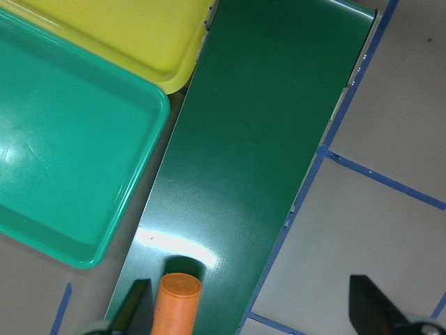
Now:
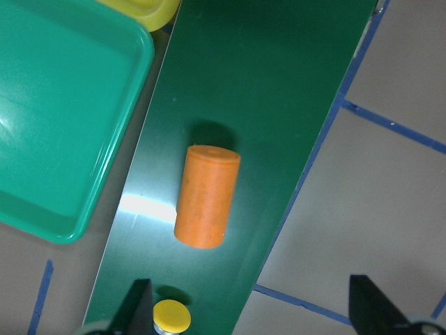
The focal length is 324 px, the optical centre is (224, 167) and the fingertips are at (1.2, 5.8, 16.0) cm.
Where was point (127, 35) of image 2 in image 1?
[148, 96]
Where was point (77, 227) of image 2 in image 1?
[96, 254]
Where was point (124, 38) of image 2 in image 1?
[146, 98]
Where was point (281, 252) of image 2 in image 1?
[273, 282]
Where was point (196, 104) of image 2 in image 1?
[203, 154]
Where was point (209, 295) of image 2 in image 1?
[207, 315]
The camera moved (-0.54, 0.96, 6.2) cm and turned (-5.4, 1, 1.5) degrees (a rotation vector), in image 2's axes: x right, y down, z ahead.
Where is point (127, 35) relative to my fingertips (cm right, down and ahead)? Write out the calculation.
In image 1: (148, 96)
Lens distortion: small
Corrected for the turn = (148, 96) rotated by (5.4, -1, -1.5) degrees = (138, 65)
Shift in y = 65 - 35 = 30 px
Pixels from centre = 65 - 167 = -102 px
Depth = (focal length * move down - pixels from centre * move ahead) / shift = (324 * 0.96 - (-102) * 6.2) / 30 = (311.04 - (-632.4)) / 30 = 943.44 / 30 = 31.4 cm
Right of the camera = (x - centre x) * depth / focal length = (127 - 224) * 31.4 / 324 = -9.4 cm
Down from the camera = (y - centre y) * depth / focal length = (35 - 167) * 31.4 / 324 = -12.8 cm
From the fingertips = (right, down, depth) - fingertips = (-9.4, -12.8, 31.4) - (1.2, 5.8, 16.0) = (-10.6, -18.6, 15.4) cm
Is that point where the fingertips would close? no
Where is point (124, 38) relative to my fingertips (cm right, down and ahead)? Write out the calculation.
In image 1: (146, 98)
Lens distortion: small
Corrected for the turn = (146, 98) rotated by (5.4, -1, -1.5) degrees = (136, 67)
Shift in y = 67 - 38 = 29 px
Pixels from centre = 67 - 167 = -100 px
Depth = (focal length * move down - pixels from centre * move ahead) / shift = (324 * 0.96 - (-100) * 6.2) / 29 = (311.04 - (-620)) / 29 = 931.04 / 29 = 32.1 cm
Right of the camera = (x - centre x) * depth / focal length = (124 - 224) * 32.1 / 324 = -9.9 cm
Down from the camera = (y - centre y) * depth / focal length = (38 - 167) * 32.1 / 324 = -12.8 cm
From the fingertips = (right, down, depth) - fingertips = (-9.9, -12.8, 32.1) - (1.2, 5.8, 16.0) = (-11.1, -18.6, 16.1) cm
Is that point where the fingertips would close? no
